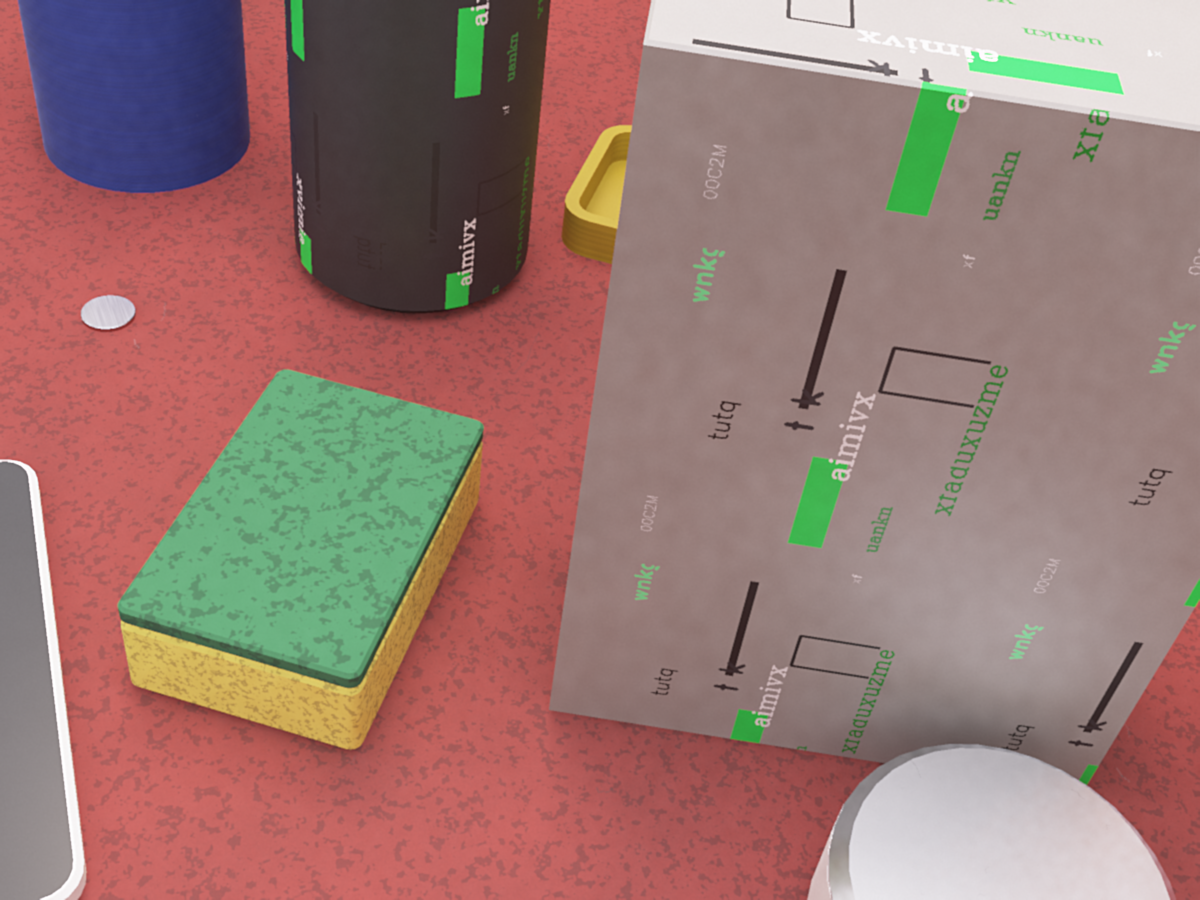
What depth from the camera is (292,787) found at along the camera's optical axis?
1.241 ft

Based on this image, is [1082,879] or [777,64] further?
[1082,879]

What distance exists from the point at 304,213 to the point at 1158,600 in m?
0.312

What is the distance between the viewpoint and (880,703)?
1.265 ft

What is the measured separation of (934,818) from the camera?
351mm

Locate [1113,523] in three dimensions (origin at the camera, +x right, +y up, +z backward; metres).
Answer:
(0.118, -0.017, -0.332)

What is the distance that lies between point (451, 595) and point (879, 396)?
0.546 ft

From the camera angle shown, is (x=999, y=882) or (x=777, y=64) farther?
(x=999, y=882)

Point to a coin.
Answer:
(108,313)

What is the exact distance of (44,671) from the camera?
38.6 centimetres

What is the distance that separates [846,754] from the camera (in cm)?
40.2

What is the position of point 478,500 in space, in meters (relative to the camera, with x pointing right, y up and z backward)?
(-0.039, -0.016, -0.460)

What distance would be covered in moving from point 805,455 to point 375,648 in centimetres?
12.5

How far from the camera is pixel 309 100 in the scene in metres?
0.473

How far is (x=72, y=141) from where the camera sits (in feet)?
1.796

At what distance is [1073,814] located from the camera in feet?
1.170

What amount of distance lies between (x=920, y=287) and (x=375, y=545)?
6.84 inches

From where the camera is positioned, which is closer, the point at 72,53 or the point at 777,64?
the point at 777,64
